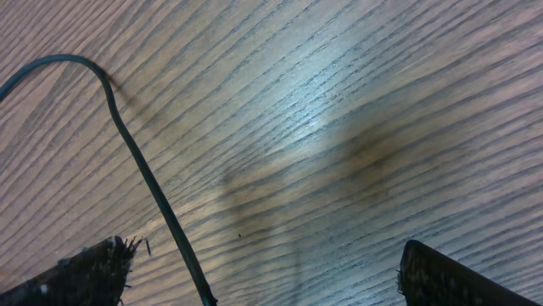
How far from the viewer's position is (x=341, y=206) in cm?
14.6

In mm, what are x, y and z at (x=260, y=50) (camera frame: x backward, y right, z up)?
(-148, -4, 54)

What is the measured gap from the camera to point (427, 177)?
0.133 metres

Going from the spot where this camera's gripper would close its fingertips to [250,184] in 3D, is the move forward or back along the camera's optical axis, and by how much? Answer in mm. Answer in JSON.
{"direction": "forward", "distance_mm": 63}

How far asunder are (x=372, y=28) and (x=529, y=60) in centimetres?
6.7

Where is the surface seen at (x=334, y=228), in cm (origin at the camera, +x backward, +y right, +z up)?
(-14.8, 3.5, -4.1)

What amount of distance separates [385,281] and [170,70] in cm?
16.8

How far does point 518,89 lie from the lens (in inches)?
4.72

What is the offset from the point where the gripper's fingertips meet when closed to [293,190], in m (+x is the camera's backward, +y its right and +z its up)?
(-0.057, 0.013, 0.013)

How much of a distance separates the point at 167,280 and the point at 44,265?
11.1cm

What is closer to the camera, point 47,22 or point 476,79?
point 476,79

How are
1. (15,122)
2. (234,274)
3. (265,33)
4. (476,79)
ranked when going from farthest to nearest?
(15,122) > (234,274) > (265,33) > (476,79)

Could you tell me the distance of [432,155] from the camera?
132mm

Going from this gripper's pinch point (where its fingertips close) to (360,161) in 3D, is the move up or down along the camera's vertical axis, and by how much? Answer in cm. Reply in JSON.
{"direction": "up", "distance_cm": 3.0}

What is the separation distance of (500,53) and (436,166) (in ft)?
0.182

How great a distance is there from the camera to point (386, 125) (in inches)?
5.34

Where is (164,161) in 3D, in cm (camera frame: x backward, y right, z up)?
(-17.2, -6.5, -0.6)

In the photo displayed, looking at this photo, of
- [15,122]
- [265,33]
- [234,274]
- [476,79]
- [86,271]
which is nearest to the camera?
[86,271]

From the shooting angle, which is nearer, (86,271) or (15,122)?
(86,271)

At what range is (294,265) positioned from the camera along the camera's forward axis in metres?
0.156

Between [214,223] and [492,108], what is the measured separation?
155 mm

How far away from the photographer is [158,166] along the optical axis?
0.568ft

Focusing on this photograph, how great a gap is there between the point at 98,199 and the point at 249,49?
0.145 m

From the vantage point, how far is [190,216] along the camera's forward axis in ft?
0.561

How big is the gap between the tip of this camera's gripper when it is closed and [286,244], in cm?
6.5

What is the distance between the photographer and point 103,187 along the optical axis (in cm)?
18.7
